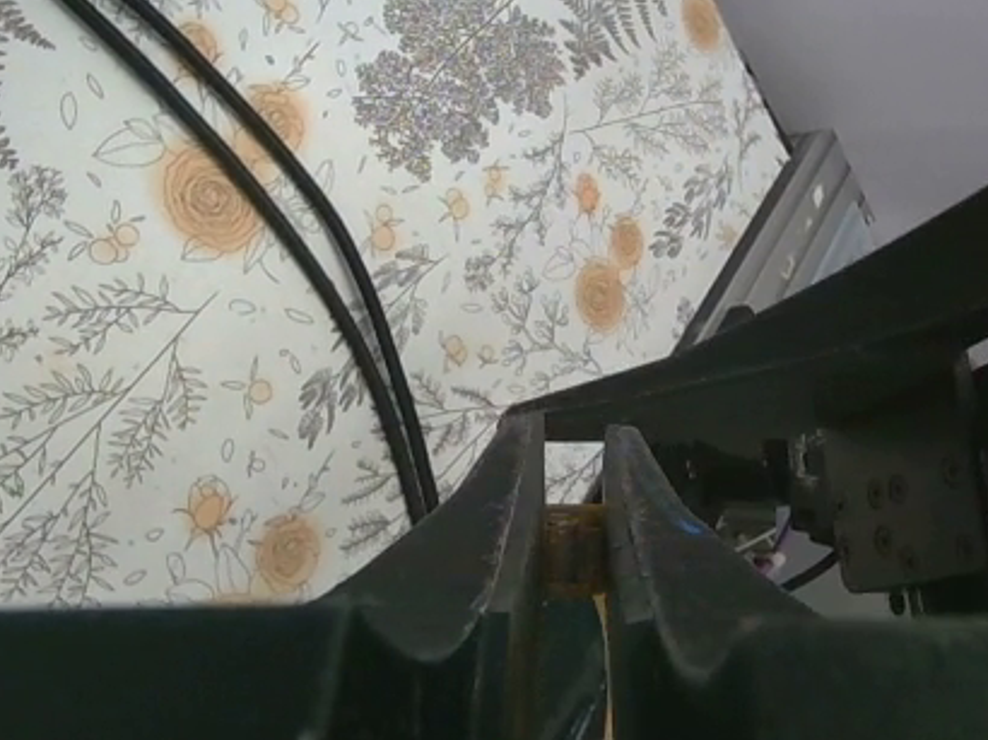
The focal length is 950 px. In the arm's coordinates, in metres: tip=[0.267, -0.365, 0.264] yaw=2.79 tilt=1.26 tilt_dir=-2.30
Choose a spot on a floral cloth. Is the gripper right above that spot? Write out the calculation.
Floral cloth: pixel (97, 394)
Where the gripper would land: (34, 486)
Error right in the image ≈ 0.016 m
Error up in the image ≈ 0.032 m
Image right, in the arm's axes = (cos(yaw), sin(yaw)) = (cos(2.79), sin(2.79)) = (-0.939, 0.344)
Image up, in the arm's axes = (-sin(yaw), cos(yaw)) = (-0.344, -0.939)
Move = error right × image right + error up × image up = 0.016 × (-0.939, 0.344) + 0.032 × (-0.344, -0.939) = (-0.026, -0.025) m
New position = tip + move = (0.267, -0.365) + (-0.026, -0.025) = (0.241, -0.390) m
Distance to move = √((-0.026)² + (-0.025)²) = 0.036 m
Lined up (within 0.02 m)? 0.036 ≥ 0.02, so no
